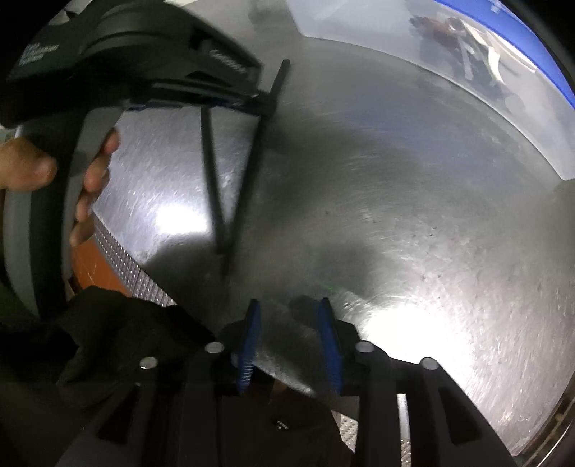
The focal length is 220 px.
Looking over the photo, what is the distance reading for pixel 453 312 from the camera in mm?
102

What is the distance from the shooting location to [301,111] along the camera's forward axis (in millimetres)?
141

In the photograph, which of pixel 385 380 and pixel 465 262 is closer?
pixel 385 380

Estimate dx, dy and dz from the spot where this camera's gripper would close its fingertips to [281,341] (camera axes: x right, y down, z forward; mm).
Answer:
(-5, 28, 8)

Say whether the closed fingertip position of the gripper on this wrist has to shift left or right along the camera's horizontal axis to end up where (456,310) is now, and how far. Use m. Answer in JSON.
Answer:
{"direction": "right", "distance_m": 0.102}

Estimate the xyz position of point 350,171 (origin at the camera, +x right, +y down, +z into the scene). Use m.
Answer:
(0.040, -0.046, 0.129)

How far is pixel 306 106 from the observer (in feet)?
0.458

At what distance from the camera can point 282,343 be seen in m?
0.138

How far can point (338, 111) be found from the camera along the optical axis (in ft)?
0.434

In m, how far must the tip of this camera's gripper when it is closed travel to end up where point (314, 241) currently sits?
0.042

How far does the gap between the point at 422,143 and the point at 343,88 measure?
0.231ft

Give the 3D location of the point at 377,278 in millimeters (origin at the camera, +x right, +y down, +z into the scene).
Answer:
(52, 20, 120)

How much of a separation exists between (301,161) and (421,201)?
3.20 inches

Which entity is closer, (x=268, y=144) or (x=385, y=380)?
(x=385, y=380)

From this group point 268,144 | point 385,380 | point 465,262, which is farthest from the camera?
point 268,144

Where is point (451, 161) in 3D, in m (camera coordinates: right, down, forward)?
(0.110, -0.055, 0.110)

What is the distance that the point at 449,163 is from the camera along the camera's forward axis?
11.1 cm

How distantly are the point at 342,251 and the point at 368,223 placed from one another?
0.023 metres

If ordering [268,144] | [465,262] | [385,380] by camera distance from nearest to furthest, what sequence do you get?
[385,380], [465,262], [268,144]

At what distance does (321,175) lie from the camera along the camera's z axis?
0.135 meters

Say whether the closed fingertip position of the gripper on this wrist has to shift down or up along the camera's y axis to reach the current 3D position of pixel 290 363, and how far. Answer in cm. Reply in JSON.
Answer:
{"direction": "down", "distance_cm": 4.4}

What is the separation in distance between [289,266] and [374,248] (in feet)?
0.174

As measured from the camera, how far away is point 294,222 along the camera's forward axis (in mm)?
139

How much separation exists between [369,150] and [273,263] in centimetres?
9.6

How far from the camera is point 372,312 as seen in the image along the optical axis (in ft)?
0.389

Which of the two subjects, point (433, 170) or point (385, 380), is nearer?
point (385, 380)

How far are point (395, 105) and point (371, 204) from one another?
79mm
